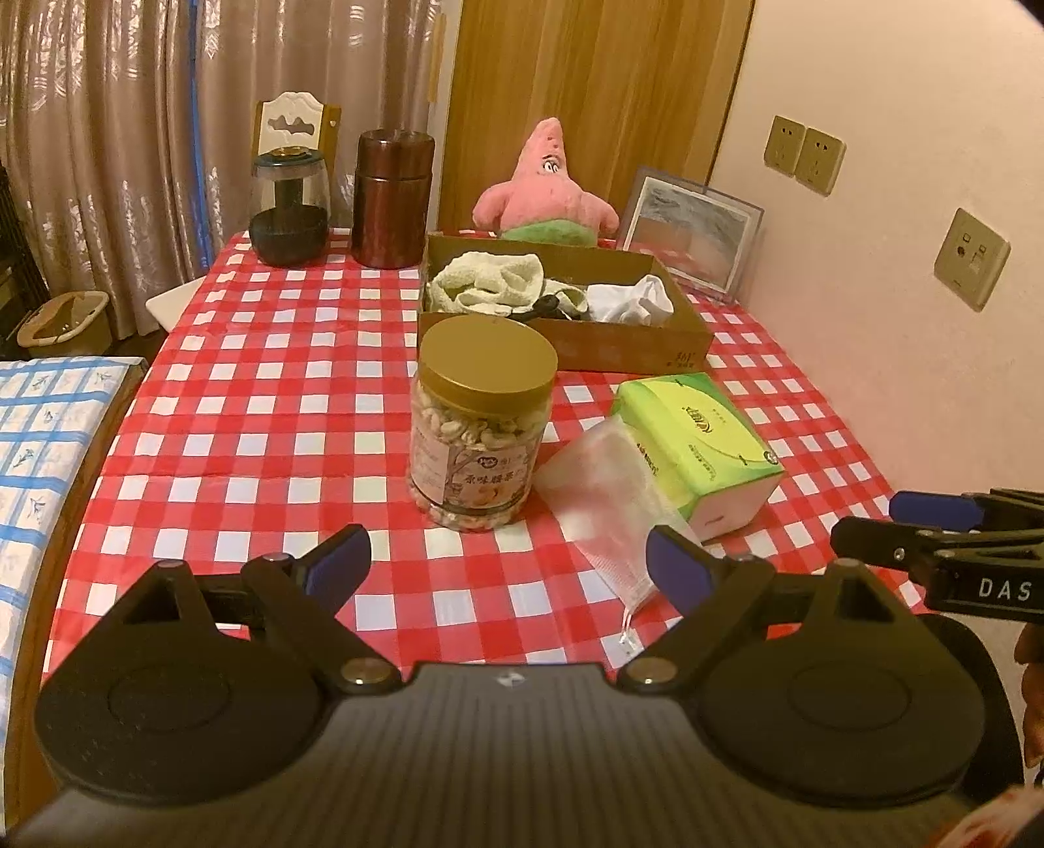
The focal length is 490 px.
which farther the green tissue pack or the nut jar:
the green tissue pack
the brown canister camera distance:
0.609 meters
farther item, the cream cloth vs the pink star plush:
the pink star plush
